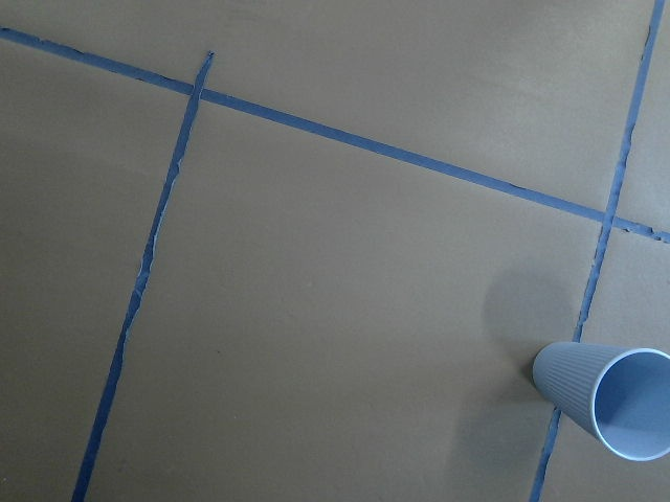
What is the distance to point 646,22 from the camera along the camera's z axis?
0.474 metres

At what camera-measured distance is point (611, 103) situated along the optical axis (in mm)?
470

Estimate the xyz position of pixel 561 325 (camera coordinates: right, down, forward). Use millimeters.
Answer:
(215, 68, 463)

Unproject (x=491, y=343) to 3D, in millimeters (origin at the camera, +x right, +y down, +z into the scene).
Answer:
(145, 84, 454)

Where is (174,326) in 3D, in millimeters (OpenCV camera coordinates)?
(-139, 63, 419)

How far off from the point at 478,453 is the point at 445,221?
218mm

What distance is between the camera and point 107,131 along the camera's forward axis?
1.357 ft

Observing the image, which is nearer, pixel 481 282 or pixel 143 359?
pixel 143 359

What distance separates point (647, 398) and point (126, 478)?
439 mm

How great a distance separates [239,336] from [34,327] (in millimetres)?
169

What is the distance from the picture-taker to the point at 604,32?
46.9 centimetres

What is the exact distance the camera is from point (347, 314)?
1.436 ft

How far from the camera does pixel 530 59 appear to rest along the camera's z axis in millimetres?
460

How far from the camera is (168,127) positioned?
1.377 ft

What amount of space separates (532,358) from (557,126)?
0.222 meters

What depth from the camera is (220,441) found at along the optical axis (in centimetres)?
42.3

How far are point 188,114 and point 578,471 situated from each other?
1.602 ft

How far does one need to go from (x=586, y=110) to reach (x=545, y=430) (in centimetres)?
30.8

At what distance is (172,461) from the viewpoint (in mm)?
418
